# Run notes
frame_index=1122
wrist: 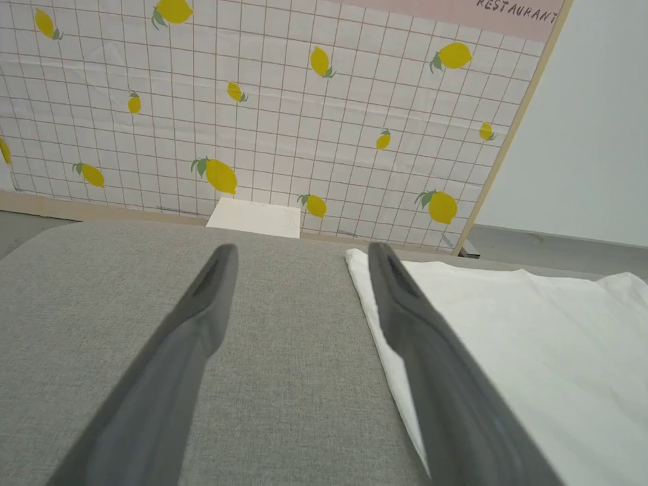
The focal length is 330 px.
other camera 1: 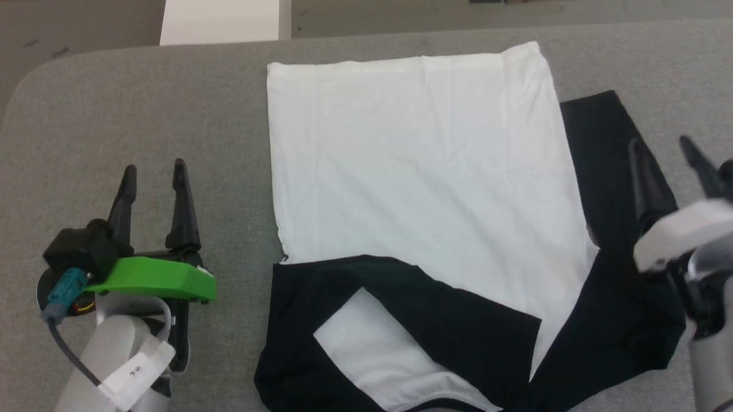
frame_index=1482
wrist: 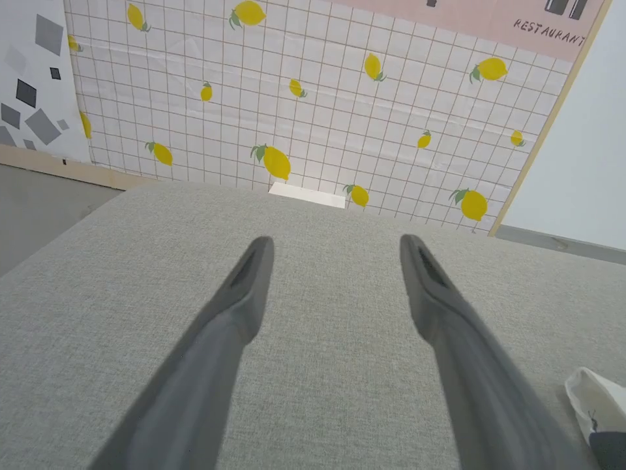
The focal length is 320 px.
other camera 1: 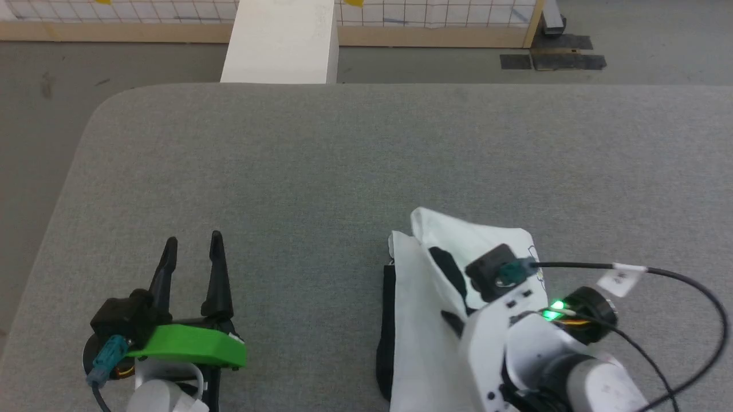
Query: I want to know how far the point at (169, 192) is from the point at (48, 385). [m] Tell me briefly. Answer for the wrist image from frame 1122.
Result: I get 0.751 meters.
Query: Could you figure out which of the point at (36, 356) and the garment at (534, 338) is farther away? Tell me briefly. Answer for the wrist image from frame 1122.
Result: The garment at (534, 338), I'd say.
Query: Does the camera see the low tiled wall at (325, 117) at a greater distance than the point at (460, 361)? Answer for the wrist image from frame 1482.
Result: yes
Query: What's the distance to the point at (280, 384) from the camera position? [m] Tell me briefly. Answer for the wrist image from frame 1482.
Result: 0.213 meters from the camera.
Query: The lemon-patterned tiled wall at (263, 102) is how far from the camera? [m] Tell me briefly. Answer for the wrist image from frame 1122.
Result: The depth is 0.748 meters.
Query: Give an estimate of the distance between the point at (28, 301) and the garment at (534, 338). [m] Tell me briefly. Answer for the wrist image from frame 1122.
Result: About 0.432 meters apart.
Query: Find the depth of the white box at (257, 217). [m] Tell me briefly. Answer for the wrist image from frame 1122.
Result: That's 0.834 meters.
